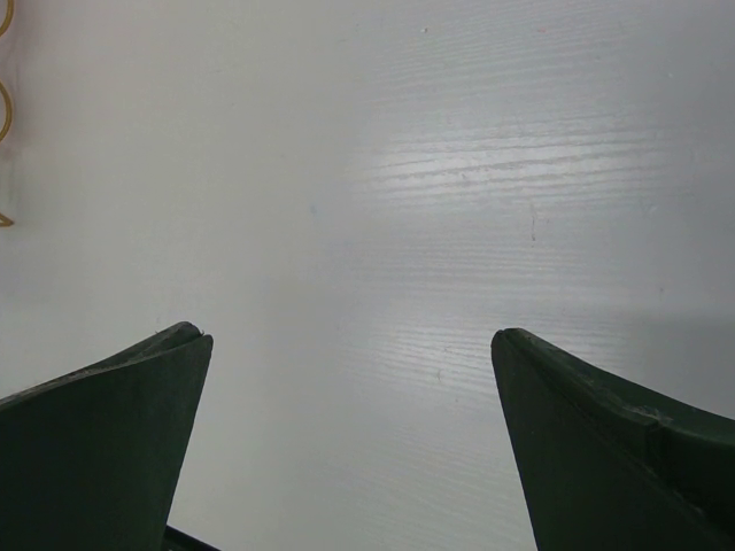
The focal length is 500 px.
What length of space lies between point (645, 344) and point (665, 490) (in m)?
0.191

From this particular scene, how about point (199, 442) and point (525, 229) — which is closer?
point (525, 229)

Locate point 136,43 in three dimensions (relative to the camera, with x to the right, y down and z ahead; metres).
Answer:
(-0.187, -0.188, 0.392)

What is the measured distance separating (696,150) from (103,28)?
17.45 inches

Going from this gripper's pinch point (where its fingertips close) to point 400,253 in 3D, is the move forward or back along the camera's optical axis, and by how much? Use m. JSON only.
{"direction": "forward", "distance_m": 0.147}

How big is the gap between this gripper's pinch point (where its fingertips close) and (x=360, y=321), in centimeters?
16.8

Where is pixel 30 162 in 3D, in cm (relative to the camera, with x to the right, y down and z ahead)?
(-34.5, -11.6, 49.4)

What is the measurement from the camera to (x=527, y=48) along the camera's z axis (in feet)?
0.808

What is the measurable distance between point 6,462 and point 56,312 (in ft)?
1.713

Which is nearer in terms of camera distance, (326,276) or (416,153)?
(416,153)

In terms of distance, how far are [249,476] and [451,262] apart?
0.243 m

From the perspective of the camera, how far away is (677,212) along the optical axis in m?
0.223

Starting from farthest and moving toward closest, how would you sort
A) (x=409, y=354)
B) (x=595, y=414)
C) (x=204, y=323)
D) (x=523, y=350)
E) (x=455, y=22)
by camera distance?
(x=204, y=323) > (x=409, y=354) > (x=455, y=22) > (x=523, y=350) > (x=595, y=414)

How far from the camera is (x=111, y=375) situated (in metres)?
0.096

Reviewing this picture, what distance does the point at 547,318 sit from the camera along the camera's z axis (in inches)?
10.16

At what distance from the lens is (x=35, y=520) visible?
0.229ft

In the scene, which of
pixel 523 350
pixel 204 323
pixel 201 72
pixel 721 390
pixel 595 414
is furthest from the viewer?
pixel 204 323

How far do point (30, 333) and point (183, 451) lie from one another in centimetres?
52.4

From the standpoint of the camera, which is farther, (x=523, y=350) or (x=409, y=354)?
(x=409, y=354)

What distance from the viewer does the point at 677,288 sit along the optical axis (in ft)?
0.746

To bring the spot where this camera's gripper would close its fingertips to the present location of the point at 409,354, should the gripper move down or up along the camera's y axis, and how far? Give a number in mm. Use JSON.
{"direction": "down", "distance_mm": 30}

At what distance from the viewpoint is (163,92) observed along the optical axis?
383mm

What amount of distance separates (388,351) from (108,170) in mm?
305

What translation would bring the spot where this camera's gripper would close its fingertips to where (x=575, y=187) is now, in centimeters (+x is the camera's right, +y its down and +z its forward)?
(10.7, -6.1, 9.4)

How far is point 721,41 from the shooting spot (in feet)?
0.681

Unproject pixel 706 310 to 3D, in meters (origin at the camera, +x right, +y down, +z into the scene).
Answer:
(0.152, 0.016, 0.222)

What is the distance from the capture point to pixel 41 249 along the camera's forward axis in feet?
1.661
